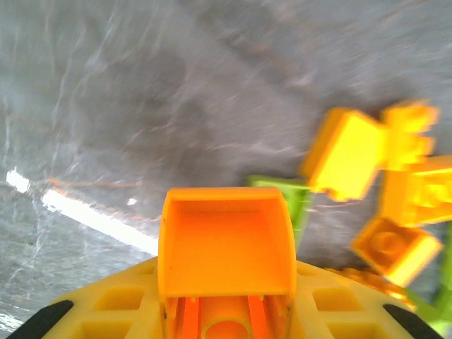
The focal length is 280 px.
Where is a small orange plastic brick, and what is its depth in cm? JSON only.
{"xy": [397, 251], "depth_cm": 15.1}
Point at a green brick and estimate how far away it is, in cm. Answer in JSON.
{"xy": [295, 192], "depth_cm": 14.2}
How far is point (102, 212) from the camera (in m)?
0.13
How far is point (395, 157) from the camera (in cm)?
13.8
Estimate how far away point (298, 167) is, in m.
0.15
